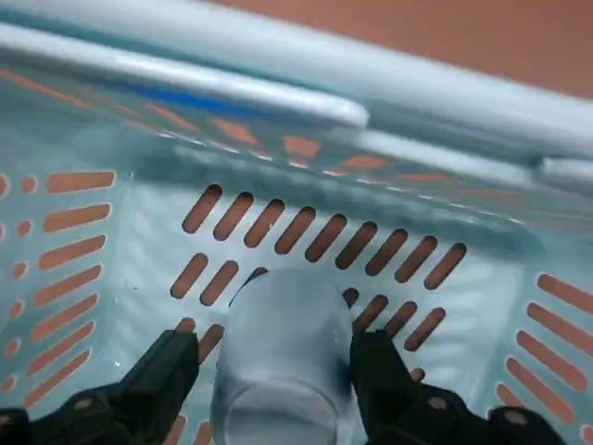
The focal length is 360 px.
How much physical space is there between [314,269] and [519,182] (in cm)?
15.0

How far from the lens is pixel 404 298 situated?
214 millimetres

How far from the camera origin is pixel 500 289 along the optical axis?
21.1cm

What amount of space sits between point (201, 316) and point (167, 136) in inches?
4.20

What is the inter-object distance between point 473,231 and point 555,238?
0.039m

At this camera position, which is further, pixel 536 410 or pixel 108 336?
pixel 108 336

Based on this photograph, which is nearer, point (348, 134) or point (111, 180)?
point (348, 134)

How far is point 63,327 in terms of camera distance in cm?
17.4

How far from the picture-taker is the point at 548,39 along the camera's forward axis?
19.1 cm

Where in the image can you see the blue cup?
(284,356)

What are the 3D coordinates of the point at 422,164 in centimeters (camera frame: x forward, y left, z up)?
(7.1, -2.5, 1.2)

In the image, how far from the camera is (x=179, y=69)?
5.3 centimetres

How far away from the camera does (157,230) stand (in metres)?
0.207

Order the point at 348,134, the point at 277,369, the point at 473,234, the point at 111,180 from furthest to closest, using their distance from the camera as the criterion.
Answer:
1. the point at 473,234
2. the point at 111,180
3. the point at 277,369
4. the point at 348,134

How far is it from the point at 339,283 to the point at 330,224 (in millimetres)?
35

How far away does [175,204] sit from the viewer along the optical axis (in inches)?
8.03

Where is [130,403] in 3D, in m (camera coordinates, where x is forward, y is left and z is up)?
(0.094, 0.045, -0.047)

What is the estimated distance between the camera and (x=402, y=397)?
0.317ft
